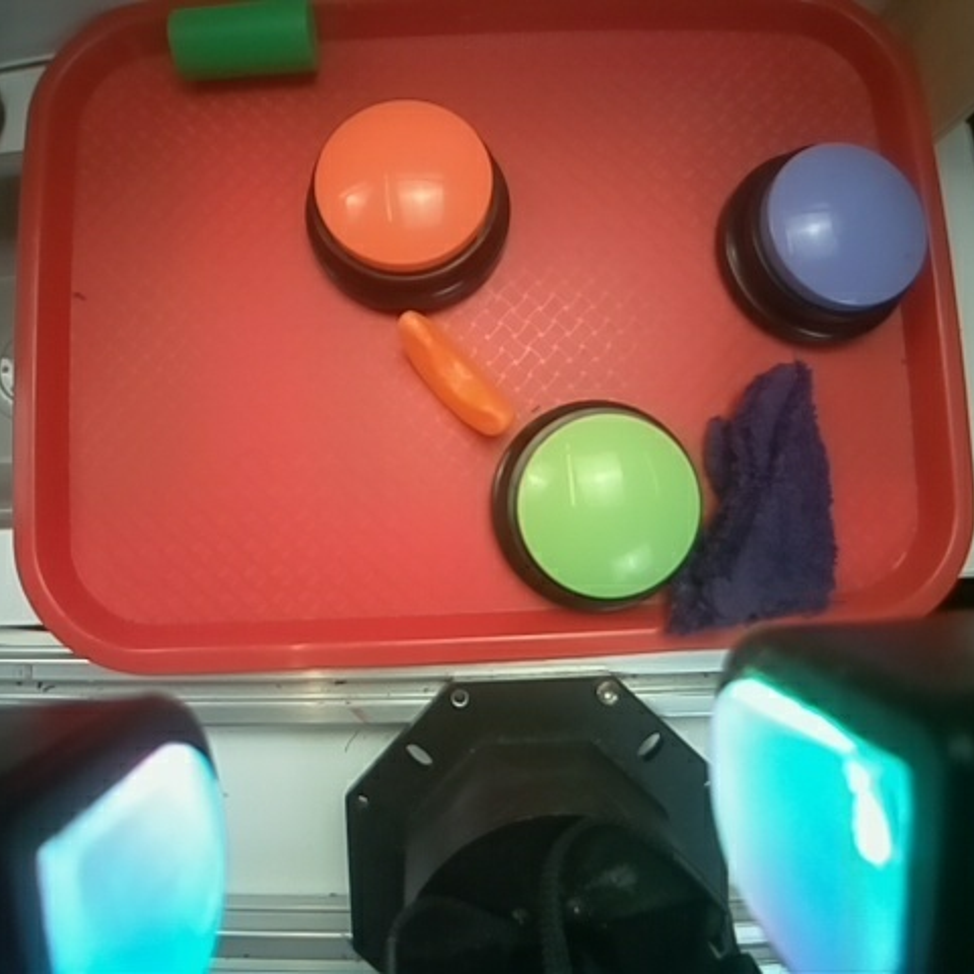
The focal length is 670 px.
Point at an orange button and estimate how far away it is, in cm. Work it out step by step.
Pixel: (402, 171)
Opposite edges: (315, 186), (492, 186)
Apparent span = 492 - 315 = 177 px
Actual span ~ 6.8 cm
Distance from the camera = focal length * actual span / apparent span = 670 * 6.8 / 177 = 25.7 cm
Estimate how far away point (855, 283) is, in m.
0.26
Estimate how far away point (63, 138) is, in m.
0.27
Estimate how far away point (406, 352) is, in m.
0.27
